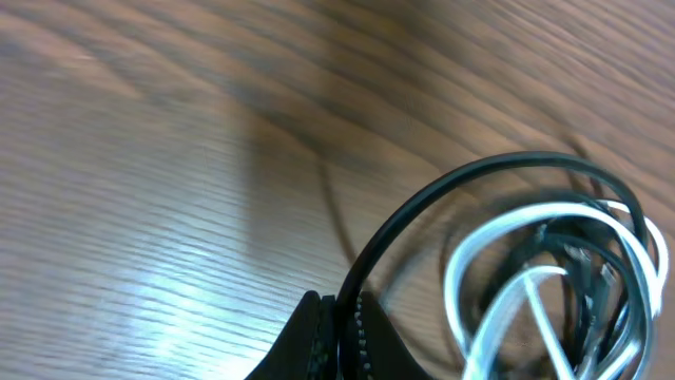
**Question:** Out of the spot at pixel (74, 69) and the spot at pixel (499, 224), which one is the farther away?
**Answer:** The spot at pixel (499, 224)

**Question:** depth from camera for the spot at pixel (156, 141)
A rough figure will do. Write numbers in words.
**Answer:** Fourteen centimetres

**Question:** Any idea how far the spot at pixel (74, 69) is from the spot at pixel (156, 141)? A rough figure will do. Write numbers in words.
**Answer:** Four centimetres

**Question:** How much is the distance from the spot at pixel (170, 312) to the spot at pixel (332, 205)? A rough figure will do. Write numbers in words.
**Answer:** Eight centimetres

**Question:** If I'm looking through this camera, how far away is the spot at pixel (332, 205)? A rough figure will do. Write numbers in words.
**Answer:** Sixteen centimetres

